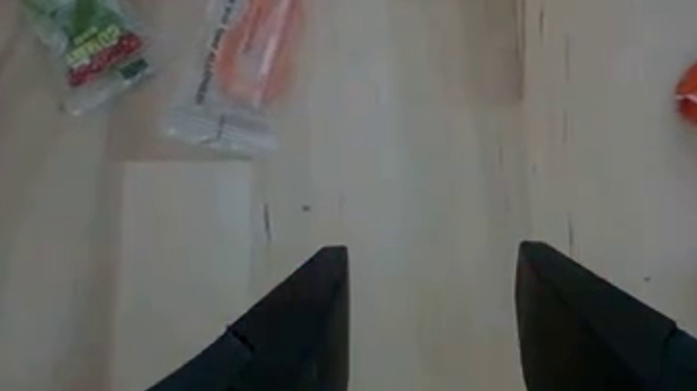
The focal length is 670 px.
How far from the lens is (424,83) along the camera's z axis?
0.226 metres

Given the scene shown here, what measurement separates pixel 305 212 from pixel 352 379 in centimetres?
5.4

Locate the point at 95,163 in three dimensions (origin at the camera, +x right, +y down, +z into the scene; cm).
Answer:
(-8.1, -1.0, 21.4)

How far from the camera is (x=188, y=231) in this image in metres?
0.213

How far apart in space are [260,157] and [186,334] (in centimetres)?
6.0

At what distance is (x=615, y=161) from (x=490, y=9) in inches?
2.68

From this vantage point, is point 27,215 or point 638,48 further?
point 638,48

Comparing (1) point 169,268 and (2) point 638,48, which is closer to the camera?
(1) point 169,268

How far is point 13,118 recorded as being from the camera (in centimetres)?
21.3

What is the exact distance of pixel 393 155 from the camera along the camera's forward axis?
8.73 inches

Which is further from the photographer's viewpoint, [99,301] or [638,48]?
[638,48]

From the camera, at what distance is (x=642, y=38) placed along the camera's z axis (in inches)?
9.23

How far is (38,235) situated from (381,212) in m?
0.108

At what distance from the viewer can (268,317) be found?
80 millimetres

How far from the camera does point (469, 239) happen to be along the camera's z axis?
22.0 centimetres

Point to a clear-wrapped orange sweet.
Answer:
[245, 44]

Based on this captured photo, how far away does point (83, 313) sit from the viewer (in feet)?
0.682

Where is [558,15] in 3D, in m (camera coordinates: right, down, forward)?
(0.074, -0.064, 0.233)
